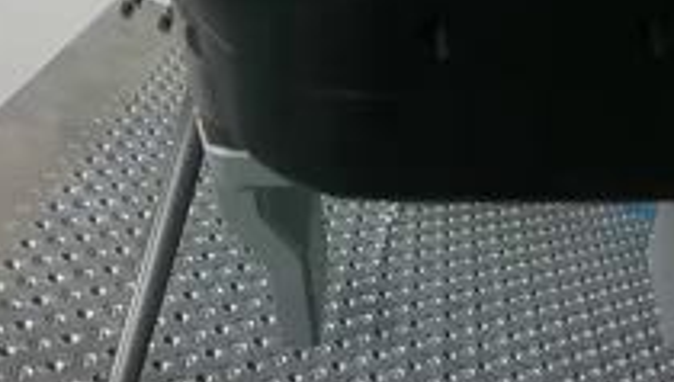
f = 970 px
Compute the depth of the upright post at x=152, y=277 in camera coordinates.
approximately 0.377 metres
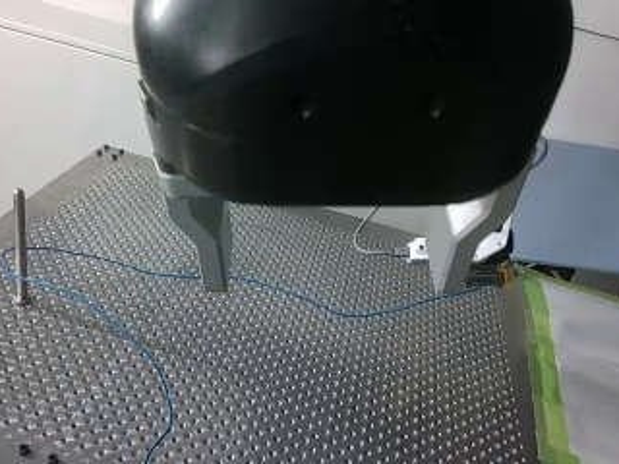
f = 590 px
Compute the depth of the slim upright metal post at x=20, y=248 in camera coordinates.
approximately 0.677 metres
